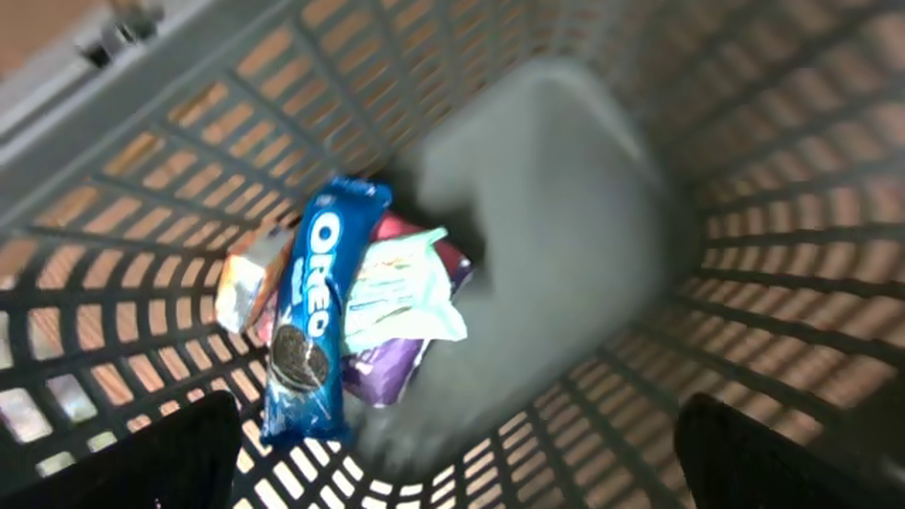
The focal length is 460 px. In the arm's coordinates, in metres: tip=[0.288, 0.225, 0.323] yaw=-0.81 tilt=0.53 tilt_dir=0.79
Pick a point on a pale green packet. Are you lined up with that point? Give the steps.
Pale green packet: at (400, 306)
Spot straight below the gripper: (460, 327)
Gap right in the picture ≈ -0.043 m
Gap up in the picture ≈ 0.015 m
Picture right, in the arm's axes = (cos(yaw), sin(yaw)) = (cos(-0.81), sin(-0.81)) = (0.689, -0.724)
Picture up, in the arm's axes = (-sin(yaw), cos(yaw)) = (0.724, 0.689)
Move = gap right × picture right + gap up × picture up = -0.043 × (0.689, -0.724) + 0.015 × (0.724, 0.689) = (-0.019, 0.041) m
New position = tip + move = (0.288, 0.225) + (-0.019, 0.041) = (0.269, 0.266) m
Length of the move = √((-0.019)² + 0.041²) = 0.045 m
Lined up (within 0.02 m)? 0.045 ≥ 0.02, so no
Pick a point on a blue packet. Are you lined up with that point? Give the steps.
Blue packet: at (344, 211)
Spot straight below the gripper: (460, 327)
Gap right in the picture ≈ -0.080 m
Gap up in the picture ≈ 0.079 m
Picture right, in the arm's axes = (cos(yaw), sin(yaw)) = (cos(-0.81), sin(-0.81)) = (0.689, -0.724)
Picture up, in the arm's axes = (-sin(yaw), cos(yaw)) = (0.724, 0.689)
Move = gap right × picture right + gap up × picture up = -0.080 × (0.689, -0.724) + 0.079 × (0.724, 0.689) = (0.002, 0.112) m
New position = tip + move = (0.288, 0.225) + (0.002, 0.112) = (0.290, 0.337) m
Length of the move = √(0.002² + 0.112²) = 0.112 m
Lined up (within 0.02 m)? 0.112 ≥ 0.02, so no
